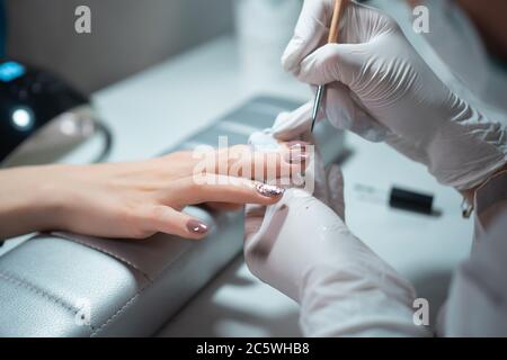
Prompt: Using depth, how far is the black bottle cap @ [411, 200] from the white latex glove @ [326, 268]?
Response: approx. 26.0 centimeters

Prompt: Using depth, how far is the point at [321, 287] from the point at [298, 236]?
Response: approx. 5.7 centimeters

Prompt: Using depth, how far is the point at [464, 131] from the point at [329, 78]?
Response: approx. 12.4 centimeters

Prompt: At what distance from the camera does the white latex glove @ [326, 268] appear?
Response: approx. 50.8 centimeters

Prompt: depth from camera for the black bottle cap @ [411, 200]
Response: approx. 74.0 centimeters

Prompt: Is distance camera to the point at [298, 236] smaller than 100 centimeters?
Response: yes

